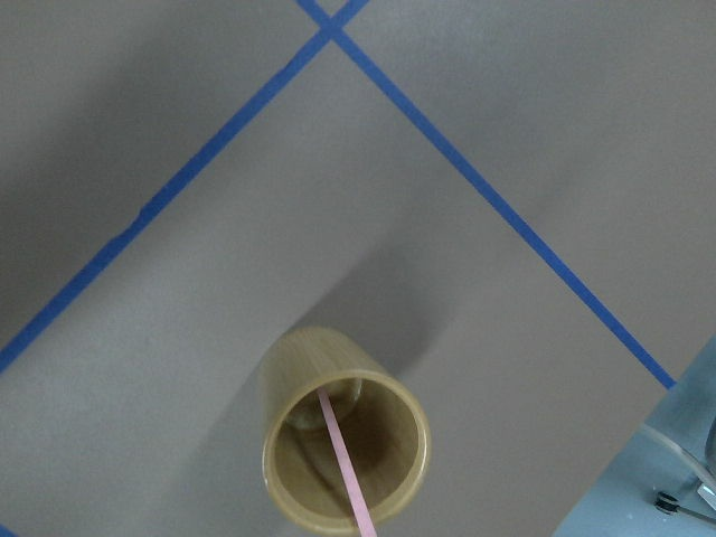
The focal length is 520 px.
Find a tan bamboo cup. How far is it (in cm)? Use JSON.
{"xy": [361, 391], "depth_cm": 36.5}
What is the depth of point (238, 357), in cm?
36.1
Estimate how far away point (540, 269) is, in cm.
40.7
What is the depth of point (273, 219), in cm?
36.0
